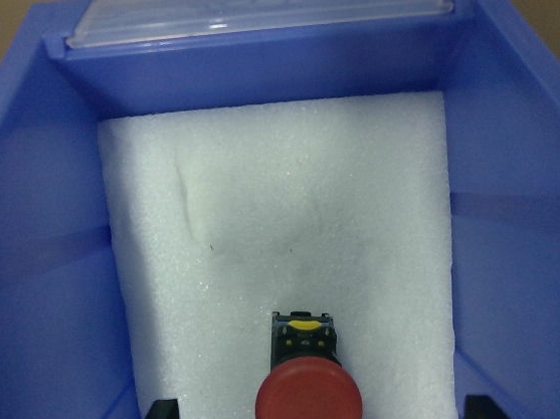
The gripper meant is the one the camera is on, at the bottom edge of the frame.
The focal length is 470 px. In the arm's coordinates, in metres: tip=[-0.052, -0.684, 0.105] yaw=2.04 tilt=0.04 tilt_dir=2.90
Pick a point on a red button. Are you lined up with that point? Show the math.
Red button: pixel (309, 403)
Spot straight below the gripper: (316, 402)
Gap right in the image ≈ -0.003 m
Gap up in the image ≈ 0.000 m
Image right, in the arm's axes = (cos(yaw), sin(yaw)) = (cos(2.04), sin(2.04)) = (-0.452, 0.892)
Image up, in the arm's axes = (-sin(yaw), cos(yaw)) = (-0.892, -0.452)
Move = gap right × image right + gap up × image up = -0.003 × (-0.452, 0.892) + 0.000 × (-0.892, -0.452) = (0.001, -0.003) m
Target = tip + move = (-0.052, -0.684) + (0.001, -0.003) = (-0.051, -0.687) m
Distance to move = √(0.001² + (-0.003)²) = 0.003 m
Lined up (within 0.02 m)? 0.003 < 0.02, so yes
